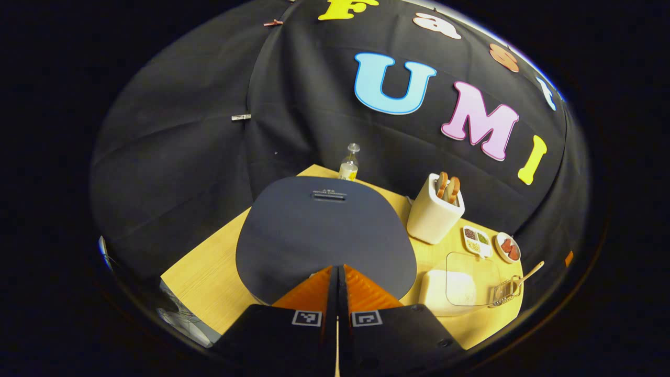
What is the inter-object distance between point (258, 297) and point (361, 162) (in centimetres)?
66.0

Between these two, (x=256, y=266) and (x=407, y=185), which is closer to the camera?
(x=256, y=266)

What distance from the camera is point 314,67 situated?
52.7 cm

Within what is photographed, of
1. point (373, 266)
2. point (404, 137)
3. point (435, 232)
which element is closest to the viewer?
point (373, 266)

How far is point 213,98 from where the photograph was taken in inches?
18.44

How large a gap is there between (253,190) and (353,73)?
33.65 inches

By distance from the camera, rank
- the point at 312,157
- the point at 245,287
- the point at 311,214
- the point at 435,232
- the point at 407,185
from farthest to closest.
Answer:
1. the point at 312,157
2. the point at 407,185
3. the point at 435,232
4. the point at 245,287
5. the point at 311,214

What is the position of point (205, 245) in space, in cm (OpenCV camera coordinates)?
(-32.5, 15.2, 30.4)

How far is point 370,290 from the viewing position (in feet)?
0.33

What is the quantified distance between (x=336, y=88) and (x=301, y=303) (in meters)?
0.74

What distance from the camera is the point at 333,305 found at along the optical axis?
0.265 ft

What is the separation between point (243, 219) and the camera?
1.362ft

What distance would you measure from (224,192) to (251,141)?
1.145ft

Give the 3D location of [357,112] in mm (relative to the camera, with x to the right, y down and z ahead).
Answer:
(84, -357, 597)

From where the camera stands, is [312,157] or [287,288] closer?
[287,288]

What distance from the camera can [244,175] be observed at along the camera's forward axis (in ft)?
2.81

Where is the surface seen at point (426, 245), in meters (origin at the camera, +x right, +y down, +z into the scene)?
(0.284, 0.190, 0.444)

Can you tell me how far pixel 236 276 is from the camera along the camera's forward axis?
267 millimetres

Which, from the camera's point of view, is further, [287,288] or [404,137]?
[404,137]

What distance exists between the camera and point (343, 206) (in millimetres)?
228

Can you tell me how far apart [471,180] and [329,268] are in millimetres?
741

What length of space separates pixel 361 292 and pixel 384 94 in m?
0.68

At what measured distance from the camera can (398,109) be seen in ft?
1.76
